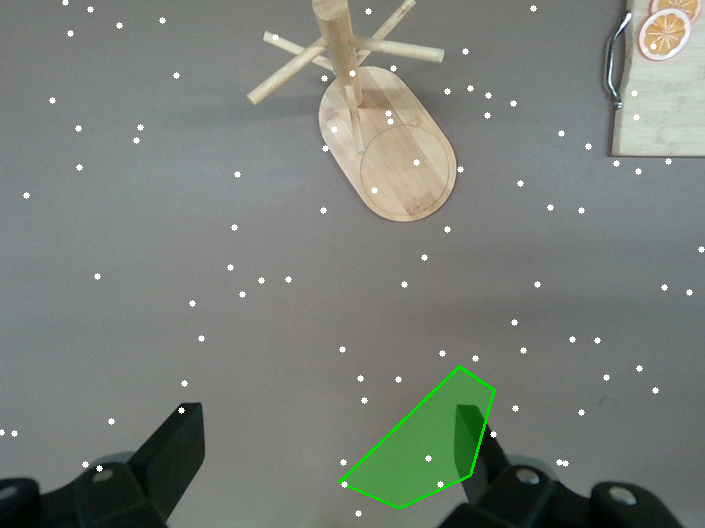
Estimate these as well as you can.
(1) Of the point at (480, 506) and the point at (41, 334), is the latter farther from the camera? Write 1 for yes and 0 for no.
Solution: 1
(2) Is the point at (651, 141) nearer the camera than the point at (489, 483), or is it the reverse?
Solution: the point at (489, 483)
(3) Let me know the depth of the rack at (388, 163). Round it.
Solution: 23 inches
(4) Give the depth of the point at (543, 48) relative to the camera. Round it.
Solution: 22 inches
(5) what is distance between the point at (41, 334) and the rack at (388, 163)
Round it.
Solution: 23 inches
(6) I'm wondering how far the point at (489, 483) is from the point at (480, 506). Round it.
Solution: 1 inch
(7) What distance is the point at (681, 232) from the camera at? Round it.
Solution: 23 inches
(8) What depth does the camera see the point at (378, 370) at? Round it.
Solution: 25 inches
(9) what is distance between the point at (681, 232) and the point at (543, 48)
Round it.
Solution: 12 inches
